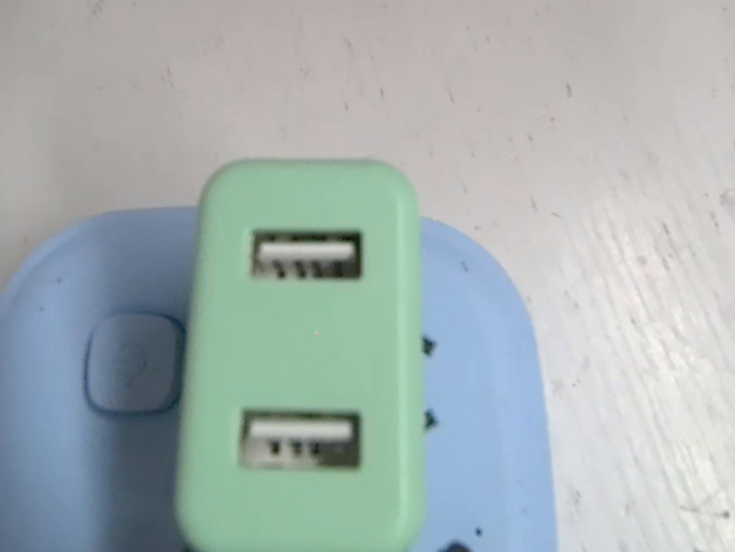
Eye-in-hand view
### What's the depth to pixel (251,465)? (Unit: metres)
0.076 metres

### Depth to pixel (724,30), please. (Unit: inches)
6.6 inches

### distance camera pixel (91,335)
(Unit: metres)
0.115 metres

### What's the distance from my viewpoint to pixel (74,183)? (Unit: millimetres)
159 millimetres

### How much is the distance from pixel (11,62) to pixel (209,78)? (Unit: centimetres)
4.8 centimetres

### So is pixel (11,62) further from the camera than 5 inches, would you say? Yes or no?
yes

